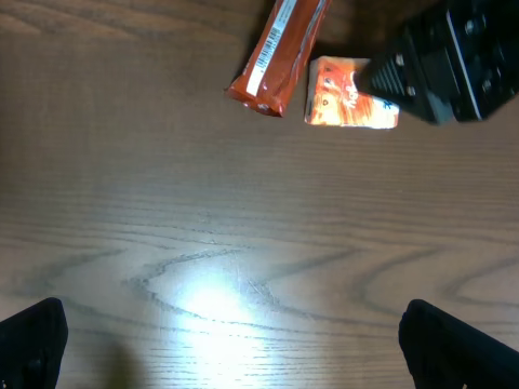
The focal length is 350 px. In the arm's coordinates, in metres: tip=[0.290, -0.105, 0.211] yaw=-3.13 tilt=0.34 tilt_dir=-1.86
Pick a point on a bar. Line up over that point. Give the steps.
Bar: at (278, 54)
Spot straight below the gripper: (206, 199)
Offset right in the image ≈ 0.055 m
Offset up in the image ≈ 0.118 m
Image right, in the arm's axes = (cos(yaw), sin(yaw)) = (cos(-3.13), sin(-3.13)) = (-1.000, -0.012)
Image up, in the arm's axes = (-sin(yaw), cos(yaw)) = (0.012, -1.000)
Move = offset right * image right + offset up * image up = 0.055 * (-1.000, -0.012) + 0.118 * (0.012, -1.000) = (-0.054, -0.119) m
Target = tip + move = (0.290, -0.105) + (-0.054, -0.119) = (0.236, -0.224) m
Length of the move = sqrt((-0.054)^2 + (-0.119)^2) = 0.131 m
Lined up before moving (within 0.02 m)? 0.131 >= 0.02, so no
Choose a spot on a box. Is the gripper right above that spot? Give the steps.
Box: at (343, 95)
Spot straight below the gripper: (206, 199)
Offset right in the image ≈ 0.109 m
Offset up in the image ≈ 0.089 m
Image right, in the arm's axes = (cos(yaw), sin(yaw)) = (cos(-3.13), sin(-3.13)) = (-1.000, -0.012)
Image up, in the arm's axes = (-sin(yaw), cos(yaw)) = (0.012, -1.000)
Move = offset right * image right + offset up * image up = 0.109 * (-1.000, -0.012) + 0.089 * (0.012, -1.000) = (-0.108, -0.090) m
Target = tip + move = (0.290, -0.105) + (-0.108, -0.090) = (0.182, -0.195) m
Length of the move = sqrt((-0.108)^2 + (-0.090)^2) = 0.141 m
Lined up (within 0.02 m)? 0.141 >= 0.02, so no
